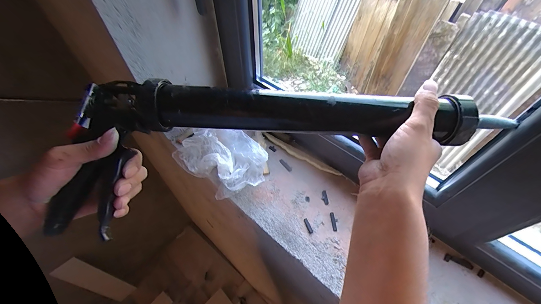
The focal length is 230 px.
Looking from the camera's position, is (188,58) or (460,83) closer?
(188,58)

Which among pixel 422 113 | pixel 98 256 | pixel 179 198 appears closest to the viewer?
pixel 422 113

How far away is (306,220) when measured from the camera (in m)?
0.508

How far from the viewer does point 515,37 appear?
182.7 cm

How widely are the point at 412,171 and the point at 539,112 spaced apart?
18.0 cm

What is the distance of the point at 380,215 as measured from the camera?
9.17 inches

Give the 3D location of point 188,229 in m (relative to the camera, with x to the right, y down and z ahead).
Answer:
(-0.839, 0.791, 2.352)

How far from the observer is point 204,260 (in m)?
2.278

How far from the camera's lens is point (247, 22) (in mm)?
522

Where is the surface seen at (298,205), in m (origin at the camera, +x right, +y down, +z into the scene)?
(0.064, 0.122, 0.530)

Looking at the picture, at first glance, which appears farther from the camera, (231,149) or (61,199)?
(231,149)

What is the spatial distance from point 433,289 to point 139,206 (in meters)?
1.682

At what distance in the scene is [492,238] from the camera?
395mm

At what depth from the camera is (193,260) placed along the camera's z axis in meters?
2.317

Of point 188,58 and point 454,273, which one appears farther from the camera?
point 188,58

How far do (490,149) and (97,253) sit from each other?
230.9 cm

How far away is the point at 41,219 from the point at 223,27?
517mm

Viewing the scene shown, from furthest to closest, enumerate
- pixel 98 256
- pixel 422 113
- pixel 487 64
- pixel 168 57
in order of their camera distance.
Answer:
pixel 487 64
pixel 98 256
pixel 168 57
pixel 422 113

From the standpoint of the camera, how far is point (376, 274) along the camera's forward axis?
22.7 cm

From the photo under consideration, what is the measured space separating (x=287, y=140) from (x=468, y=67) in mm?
2374

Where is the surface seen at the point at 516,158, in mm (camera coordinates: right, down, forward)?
(309, 8, 288)

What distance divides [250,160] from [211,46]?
1.046ft

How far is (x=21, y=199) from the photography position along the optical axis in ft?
0.823
